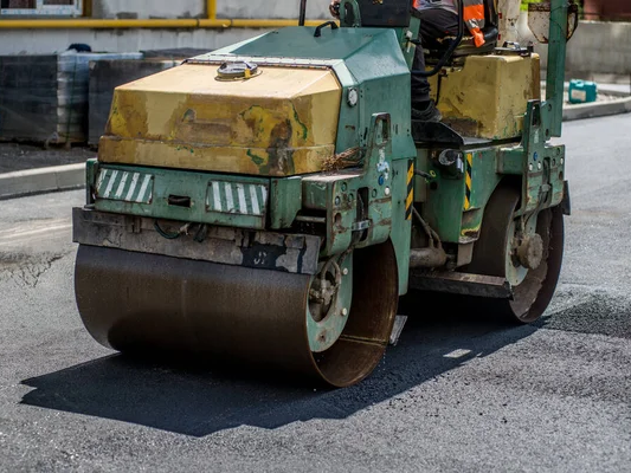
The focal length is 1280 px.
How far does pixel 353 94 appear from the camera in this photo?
5928 millimetres

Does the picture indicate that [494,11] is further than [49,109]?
No

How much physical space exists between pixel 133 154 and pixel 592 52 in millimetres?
22896

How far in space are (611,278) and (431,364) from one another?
2545 mm

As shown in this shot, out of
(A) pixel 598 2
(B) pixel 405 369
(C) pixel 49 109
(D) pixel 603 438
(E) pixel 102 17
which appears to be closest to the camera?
(D) pixel 603 438

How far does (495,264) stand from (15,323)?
9.01 ft

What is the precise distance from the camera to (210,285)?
5.81 meters

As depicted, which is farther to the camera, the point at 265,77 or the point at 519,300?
the point at 519,300

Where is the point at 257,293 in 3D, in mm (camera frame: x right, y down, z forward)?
(-259, 257, 5701)

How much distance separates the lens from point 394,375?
6.31 m

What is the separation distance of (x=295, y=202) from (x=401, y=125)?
3.15ft

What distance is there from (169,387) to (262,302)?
2.25 feet

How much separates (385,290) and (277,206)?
1064 mm

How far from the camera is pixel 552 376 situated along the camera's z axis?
6361 millimetres

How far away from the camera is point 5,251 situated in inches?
359

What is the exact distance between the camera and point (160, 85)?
5993 mm

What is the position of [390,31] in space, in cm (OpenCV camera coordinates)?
(37, -103, 639)

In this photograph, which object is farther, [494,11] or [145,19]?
[145,19]

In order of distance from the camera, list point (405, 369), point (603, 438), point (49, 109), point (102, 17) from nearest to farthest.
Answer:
point (603, 438) < point (405, 369) < point (49, 109) < point (102, 17)

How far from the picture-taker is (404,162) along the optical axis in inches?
249

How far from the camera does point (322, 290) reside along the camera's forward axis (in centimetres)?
592

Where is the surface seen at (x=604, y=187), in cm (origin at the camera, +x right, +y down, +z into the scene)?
(285, -49, 1263)

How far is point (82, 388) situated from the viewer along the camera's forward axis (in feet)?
19.6
